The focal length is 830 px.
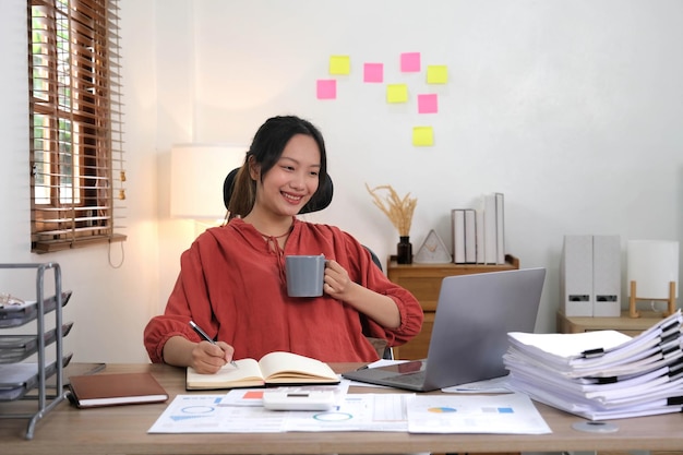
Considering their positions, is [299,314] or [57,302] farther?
[299,314]

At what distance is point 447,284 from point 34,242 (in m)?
1.56

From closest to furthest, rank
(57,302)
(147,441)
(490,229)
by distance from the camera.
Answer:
(147,441) < (57,302) < (490,229)

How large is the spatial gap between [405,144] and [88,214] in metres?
1.51

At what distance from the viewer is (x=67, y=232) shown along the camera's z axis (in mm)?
2748

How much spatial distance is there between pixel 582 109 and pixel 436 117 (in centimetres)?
66

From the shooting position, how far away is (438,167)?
12.7 feet

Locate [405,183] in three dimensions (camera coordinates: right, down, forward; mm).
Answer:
(296, -203, 3877)

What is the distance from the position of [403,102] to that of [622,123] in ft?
3.30

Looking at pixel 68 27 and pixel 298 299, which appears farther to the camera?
pixel 68 27

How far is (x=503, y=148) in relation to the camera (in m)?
3.84

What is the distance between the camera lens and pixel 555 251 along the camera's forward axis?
12.6ft

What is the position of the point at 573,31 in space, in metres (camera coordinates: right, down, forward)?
(1.06, -0.90, 3.82)

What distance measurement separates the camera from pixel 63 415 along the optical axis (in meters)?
1.31

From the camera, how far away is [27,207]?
2438 mm

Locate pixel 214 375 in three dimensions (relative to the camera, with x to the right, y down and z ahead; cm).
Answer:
(-23, 27, 152)

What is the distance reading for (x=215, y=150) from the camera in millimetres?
3500

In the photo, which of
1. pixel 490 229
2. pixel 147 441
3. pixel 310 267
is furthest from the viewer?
pixel 490 229

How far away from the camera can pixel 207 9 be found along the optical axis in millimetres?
3928

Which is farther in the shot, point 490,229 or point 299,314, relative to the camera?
point 490,229

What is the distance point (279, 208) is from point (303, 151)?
153 millimetres

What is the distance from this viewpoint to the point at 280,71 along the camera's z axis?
12.8 feet

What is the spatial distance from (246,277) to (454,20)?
2.33 metres
